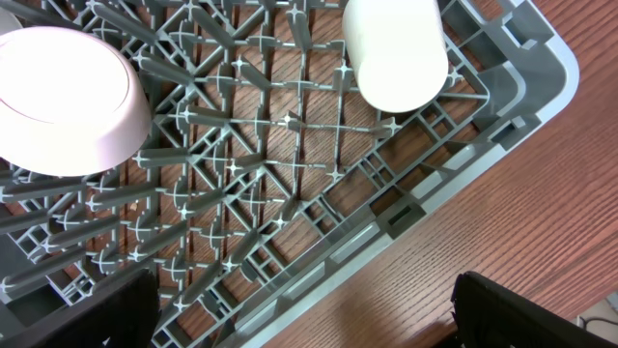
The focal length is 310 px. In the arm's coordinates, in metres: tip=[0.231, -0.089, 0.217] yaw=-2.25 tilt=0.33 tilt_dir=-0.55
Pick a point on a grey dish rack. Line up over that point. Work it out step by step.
Grey dish rack: at (512, 58)
Where the gripper would land: (317, 184)
Gap right in the picture: about 0.146 m
Gap up in the picture: about 0.106 m
Picture right, in the arm's axes = (cos(yaw), sin(yaw)) = (cos(-2.25), sin(-2.25)) = (-0.628, -0.778)
Picture up, in the arm's axes = (-sin(yaw), cos(yaw)) = (0.778, -0.628)
Move = gap right * picture right + gap up * picture up = 0.146 * (-0.628, -0.778) + 0.106 * (0.778, -0.628) = (-0.009, -0.180) m
Target = tip + move = (0.231, -0.089) + (-0.009, -0.180) = (0.222, -0.269) m
Distance to move = sqrt((-0.009)^2 + (-0.180)^2) = 0.180 m
Lined up already (within 0.02 m)? 0.180 >= 0.02, so no
